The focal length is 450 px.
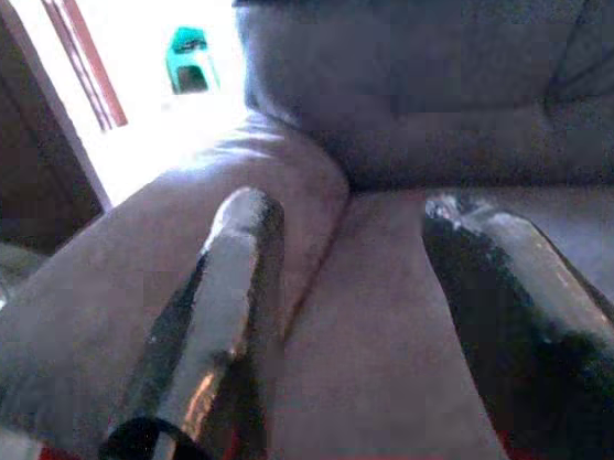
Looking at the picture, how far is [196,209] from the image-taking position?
538mm

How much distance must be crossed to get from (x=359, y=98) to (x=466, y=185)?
22.1cm

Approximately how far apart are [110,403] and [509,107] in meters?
0.634

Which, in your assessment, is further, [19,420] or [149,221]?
[149,221]

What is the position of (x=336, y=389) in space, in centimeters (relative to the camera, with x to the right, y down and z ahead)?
(2.9, 16.0, 45.0)

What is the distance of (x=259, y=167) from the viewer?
642 millimetres

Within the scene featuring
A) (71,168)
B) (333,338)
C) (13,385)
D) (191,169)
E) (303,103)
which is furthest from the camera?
(71,168)

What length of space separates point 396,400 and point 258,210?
389mm

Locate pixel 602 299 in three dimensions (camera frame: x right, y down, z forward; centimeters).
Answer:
(4.2, 1.0, 6.2)

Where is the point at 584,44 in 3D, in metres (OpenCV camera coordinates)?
(0.396, -0.264, 0.609)

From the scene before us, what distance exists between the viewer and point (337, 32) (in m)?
0.687

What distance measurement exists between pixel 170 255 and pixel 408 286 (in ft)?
0.891

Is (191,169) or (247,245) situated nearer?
(247,245)

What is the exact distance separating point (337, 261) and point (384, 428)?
23.7 cm

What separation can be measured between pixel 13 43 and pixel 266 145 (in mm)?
676

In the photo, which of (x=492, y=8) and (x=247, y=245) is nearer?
(x=247, y=245)

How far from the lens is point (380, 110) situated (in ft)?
2.301

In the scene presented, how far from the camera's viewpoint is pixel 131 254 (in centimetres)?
47.3

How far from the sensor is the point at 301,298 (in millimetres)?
553

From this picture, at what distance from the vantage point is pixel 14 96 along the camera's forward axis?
3.481 ft

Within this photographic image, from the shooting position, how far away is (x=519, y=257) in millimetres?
66

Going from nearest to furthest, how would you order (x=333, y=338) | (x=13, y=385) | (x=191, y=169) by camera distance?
(x=13, y=385) → (x=333, y=338) → (x=191, y=169)

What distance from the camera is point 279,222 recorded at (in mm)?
93
